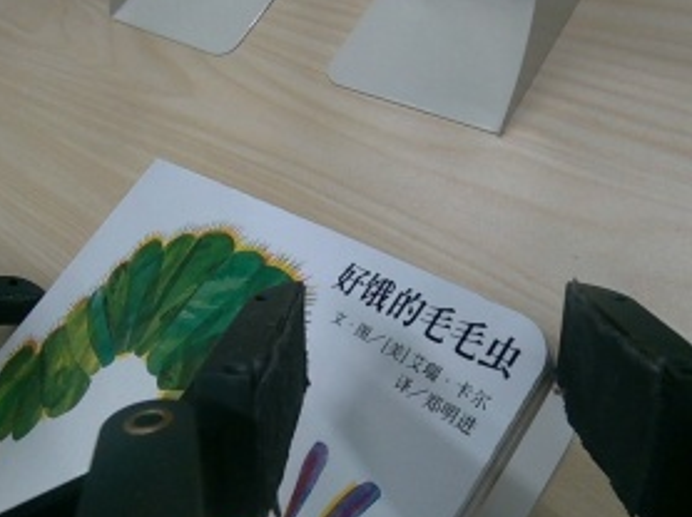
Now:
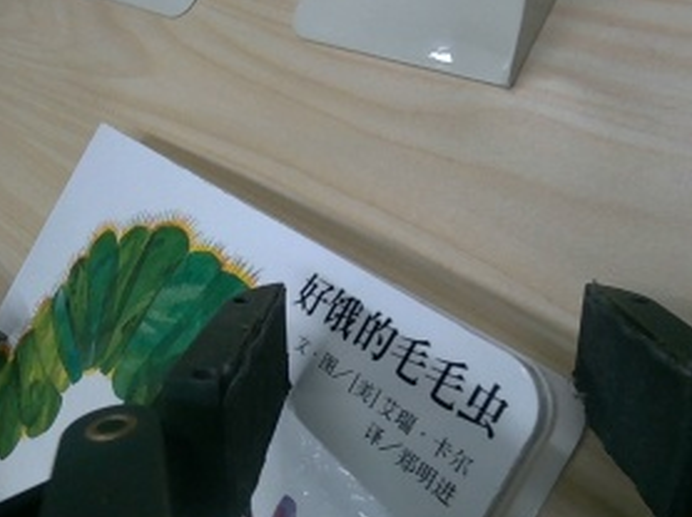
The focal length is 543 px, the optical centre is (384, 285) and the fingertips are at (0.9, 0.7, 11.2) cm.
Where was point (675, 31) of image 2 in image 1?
[611, 110]
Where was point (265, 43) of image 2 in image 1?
[302, 84]
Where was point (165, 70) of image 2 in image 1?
[208, 95]
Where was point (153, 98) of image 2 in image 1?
[195, 115]
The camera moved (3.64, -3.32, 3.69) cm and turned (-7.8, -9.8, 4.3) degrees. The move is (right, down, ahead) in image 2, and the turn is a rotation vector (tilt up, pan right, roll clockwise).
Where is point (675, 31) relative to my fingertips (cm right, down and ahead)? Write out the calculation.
Same point in image 1: (611, 110)
Lens distortion: small
With the camera's turn undone = (611, 110) rotated by (7.8, 9.8, -4.3) degrees = (729, -21)
Parallax in x = 729 − 675 = 54 px
Pixels from centre = 729 − 384 = 345 px
Depth = (focal length × move right − pixels from centre × move ahead) ÷ parallax = (543 × 3.64 − 345 × 3.69) ÷ 54 = (1976.52 − 1273.05) ÷ 54 = 703.47 ÷ 54 = 13.0 cm
Right of the camera = (x − centre x) × depth ÷ focal length = (675 − 384) × 13.0 ÷ 543 = 7.0 cm
Down from the camera = (y − centre y) × depth ÷ focal length = (31 − 285) × 13.0 ÷ 543 = -6.1 cm
Offset = (right, down, depth) − fingertips = (7.0, -6.1, 13.0) − (0.9, 0.7, 11.2) = (6.1, -6.8, 1.8) cm
Between the fingers? no
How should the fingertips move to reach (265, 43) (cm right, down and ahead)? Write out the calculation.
Same point in image 1: (302, 84)
Lens distortion: small
With the camera's turn undone = (302, 84) rotated by (7.8, 9.8, -4.3) degrees = (375, 2)
Parallax in x = 375 − 265 = 110 px
Pixels from centre = 375 − 384 = -9 px
Depth = (focal length × move right − pixels from centre × move ahead) ÷ parallax = (543 × 3.64 − (-9) × 3.69) ÷ 110 = (1976.52 − (-33.21)) ÷ 110 = 2009.73 ÷ 110 = 18.3 cm
Right of the camera = (x − centre x) × depth ÷ focal length = (265 − 384) × 18.3 ÷ 543 = -4.0 cm
Down from the camera = (y − centre y) × depth ÷ focal length = (43 − 285) × 18.3 ÷ 543 = -8.2 cm
Offset = (right, down, depth) − fingertips = (-4.0, -8.2, 18.3) − (0.9, 0.7, 11.2) = (-4.9, -8.9, 7.1) cm
Between the fingers? no
